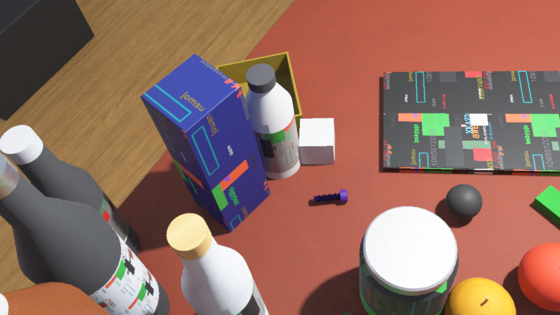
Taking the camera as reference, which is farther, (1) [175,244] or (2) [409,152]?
(2) [409,152]

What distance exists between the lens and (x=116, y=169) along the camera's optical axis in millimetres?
1715

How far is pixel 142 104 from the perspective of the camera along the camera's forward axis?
1.850 metres

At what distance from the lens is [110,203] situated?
1.923 ft

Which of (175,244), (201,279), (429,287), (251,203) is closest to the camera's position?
(175,244)

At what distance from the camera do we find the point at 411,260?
484mm

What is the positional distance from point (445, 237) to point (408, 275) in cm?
5.0

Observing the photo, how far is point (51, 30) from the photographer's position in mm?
1888

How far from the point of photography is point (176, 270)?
2.093 feet

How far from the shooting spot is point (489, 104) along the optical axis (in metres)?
0.698

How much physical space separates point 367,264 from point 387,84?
31.9 cm

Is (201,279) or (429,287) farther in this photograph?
(429,287)

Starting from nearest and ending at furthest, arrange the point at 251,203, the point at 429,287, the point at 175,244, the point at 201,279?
the point at 175,244, the point at 201,279, the point at 429,287, the point at 251,203

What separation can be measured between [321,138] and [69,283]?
335 mm

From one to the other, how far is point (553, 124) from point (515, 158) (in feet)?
0.233

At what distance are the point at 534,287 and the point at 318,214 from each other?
242mm

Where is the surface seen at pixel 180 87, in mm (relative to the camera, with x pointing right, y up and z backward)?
(-93, 66, -516)

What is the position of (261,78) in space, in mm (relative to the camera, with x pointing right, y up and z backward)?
(-19, 81, -564)

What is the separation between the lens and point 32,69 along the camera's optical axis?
74.20 inches

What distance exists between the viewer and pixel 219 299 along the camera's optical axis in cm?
45.4

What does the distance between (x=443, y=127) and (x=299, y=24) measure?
282 millimetres

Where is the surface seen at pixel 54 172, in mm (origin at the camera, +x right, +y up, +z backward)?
(-206, -13, -503)
